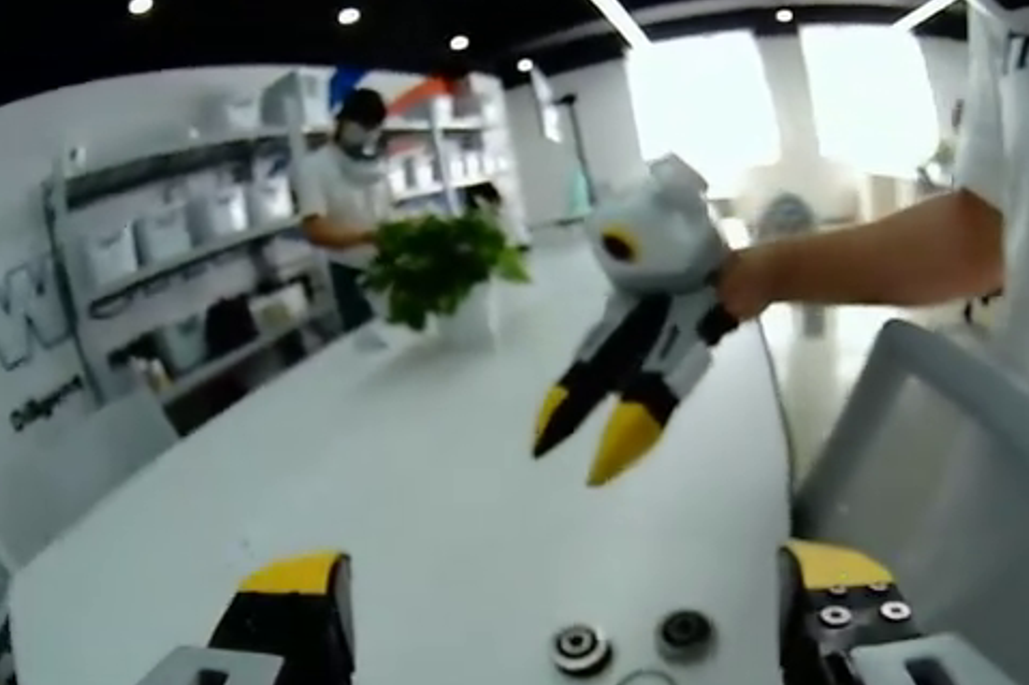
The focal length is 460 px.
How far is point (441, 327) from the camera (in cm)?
98.4
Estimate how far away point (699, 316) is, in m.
0.256
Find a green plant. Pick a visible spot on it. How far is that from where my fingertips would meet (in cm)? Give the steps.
Where the fingertips would meet: pixel (568, 557), depth ~ 11.6 cm
Green plant: pixel (432, 260), depth ~ 87.8 cm
Ahead = object depth - fingertip depth = 87.8 - 11.6 = 76.2 cm
Right of the fingertips ~ -24.7 cm
Down from the fingertips ~ -22.3 cm
Distance = sqrt(ahead**2 + right**2 + down**2) = sqrt(76.2**2 + (-24.7)**2 + (-22.3)**2) = 83.1 cm
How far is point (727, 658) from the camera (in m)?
0.243
